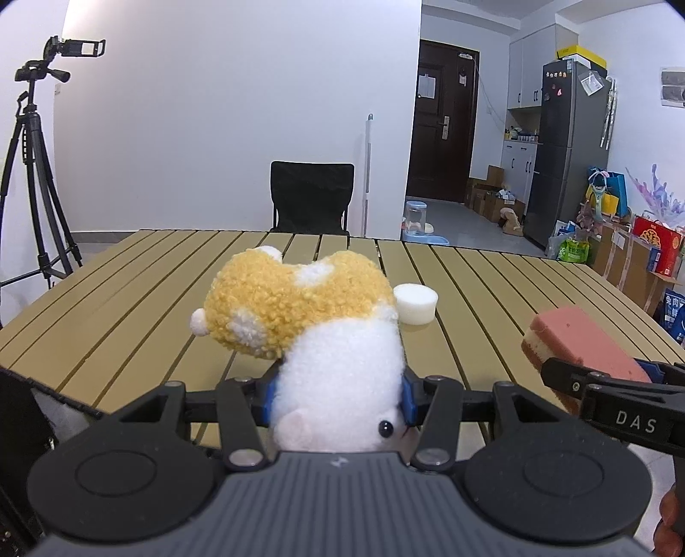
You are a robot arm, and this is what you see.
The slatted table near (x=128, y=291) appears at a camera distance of 416 mm.
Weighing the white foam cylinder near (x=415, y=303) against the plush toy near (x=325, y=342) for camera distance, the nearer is the plush toy.
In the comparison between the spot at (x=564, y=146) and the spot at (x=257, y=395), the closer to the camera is the spot at (x=257, y=395).
